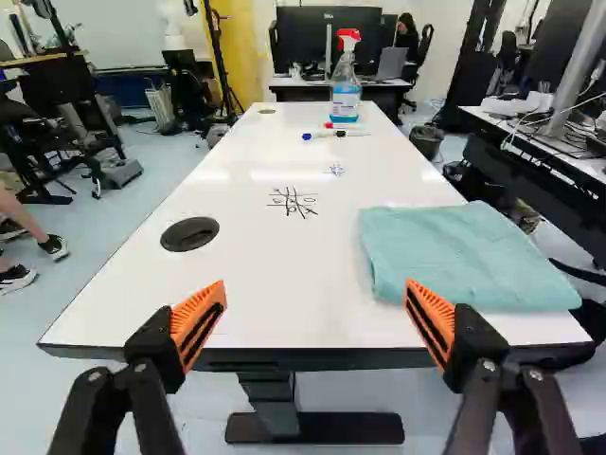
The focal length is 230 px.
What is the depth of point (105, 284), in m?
0.29
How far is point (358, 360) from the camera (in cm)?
23.1
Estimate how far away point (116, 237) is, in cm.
144.5
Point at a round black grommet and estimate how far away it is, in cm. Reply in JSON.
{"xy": [190, 234], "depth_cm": 36.7}
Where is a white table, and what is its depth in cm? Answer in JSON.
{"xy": [276, 275], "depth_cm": 30.3}
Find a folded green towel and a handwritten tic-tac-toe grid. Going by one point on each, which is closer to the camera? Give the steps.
Folded green towel: pixel (454, 250), depth ≈ 31.1 cm
Handwritten tic-tac-toe grid: pixel (292, 201), depth ≈ 44.6 cm
Comparison: 31.1 < 44.6
Closer: folded green towel
